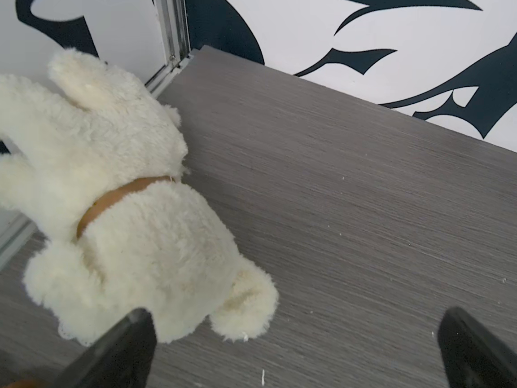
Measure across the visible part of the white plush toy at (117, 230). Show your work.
Actual size ≈ 21.4 cm
Opposite edges: (35, 83), (178, 338)
Size in pixels = √((178 − 35)² + (338 − 83)²) = 292 px
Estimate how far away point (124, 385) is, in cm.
8.4
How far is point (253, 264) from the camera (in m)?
0.284
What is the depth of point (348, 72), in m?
0.493
